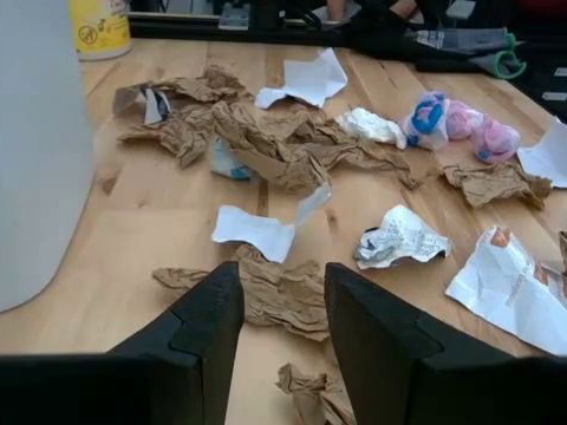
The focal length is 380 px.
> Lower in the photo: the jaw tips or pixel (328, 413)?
pixel (328, 413)
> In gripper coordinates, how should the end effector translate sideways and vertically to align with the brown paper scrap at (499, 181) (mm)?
right 207 millimetres / down 29 millimetres
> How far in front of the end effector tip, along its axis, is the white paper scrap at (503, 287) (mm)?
117 millimetres
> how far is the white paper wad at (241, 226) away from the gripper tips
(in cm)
16.8 centimetres
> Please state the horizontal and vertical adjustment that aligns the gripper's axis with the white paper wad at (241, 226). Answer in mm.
left 18 millimetres / down 45 millimetres
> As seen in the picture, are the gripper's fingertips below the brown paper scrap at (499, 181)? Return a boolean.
true
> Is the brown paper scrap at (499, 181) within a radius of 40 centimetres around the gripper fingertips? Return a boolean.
true
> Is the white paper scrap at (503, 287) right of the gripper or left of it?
right
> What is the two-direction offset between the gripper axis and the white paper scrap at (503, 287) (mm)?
right 151 millimetres / down 70 millimetres
